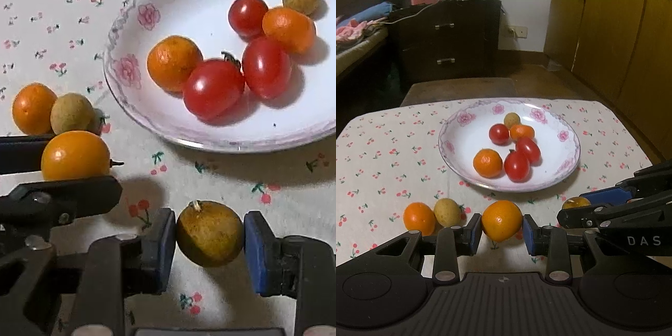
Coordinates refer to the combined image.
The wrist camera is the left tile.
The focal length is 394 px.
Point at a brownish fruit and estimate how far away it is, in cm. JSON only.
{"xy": [211, 232], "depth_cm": 13.4}
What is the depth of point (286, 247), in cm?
10.4
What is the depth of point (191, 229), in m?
0.135
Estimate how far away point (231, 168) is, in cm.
21.2
